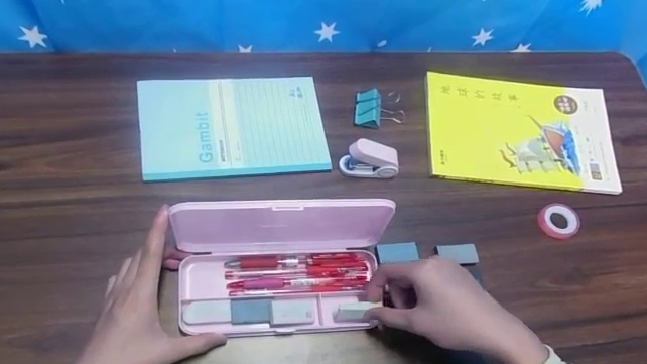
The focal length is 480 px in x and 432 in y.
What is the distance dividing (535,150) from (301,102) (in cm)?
29.5

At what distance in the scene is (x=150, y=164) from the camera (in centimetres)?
53.1

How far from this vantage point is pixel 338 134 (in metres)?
0.60

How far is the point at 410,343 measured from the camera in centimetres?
47.8

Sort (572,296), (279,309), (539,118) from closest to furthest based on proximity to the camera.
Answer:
(279,309)
(572,296)
(539,118)

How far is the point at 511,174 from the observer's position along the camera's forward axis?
59.7 centimetres

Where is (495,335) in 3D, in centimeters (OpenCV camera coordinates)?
(13.7, 13.6, 37.6)

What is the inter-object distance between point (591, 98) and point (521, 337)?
17.12 inches

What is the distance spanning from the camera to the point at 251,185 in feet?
1.77

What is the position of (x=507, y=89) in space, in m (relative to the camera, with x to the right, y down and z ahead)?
(0.238, -0.130, 0.669)

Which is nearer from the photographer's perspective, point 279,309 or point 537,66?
point 279,309

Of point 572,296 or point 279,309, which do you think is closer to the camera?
point 279,309

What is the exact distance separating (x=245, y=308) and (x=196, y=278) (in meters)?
0.06

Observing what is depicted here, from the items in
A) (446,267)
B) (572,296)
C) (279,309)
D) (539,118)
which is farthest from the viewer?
(539,118)

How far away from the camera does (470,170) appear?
59.3 centimetres

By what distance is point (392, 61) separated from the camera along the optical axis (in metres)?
0.67

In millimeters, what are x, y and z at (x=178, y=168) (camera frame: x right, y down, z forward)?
(-159, -16, 534)

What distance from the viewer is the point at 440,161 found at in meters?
0.59

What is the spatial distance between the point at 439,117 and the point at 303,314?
32.4cm

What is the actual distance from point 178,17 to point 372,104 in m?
0.25

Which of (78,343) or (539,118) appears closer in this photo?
(78,343)

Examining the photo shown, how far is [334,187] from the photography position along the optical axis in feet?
1.82

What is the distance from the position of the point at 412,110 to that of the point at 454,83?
0.08 metres
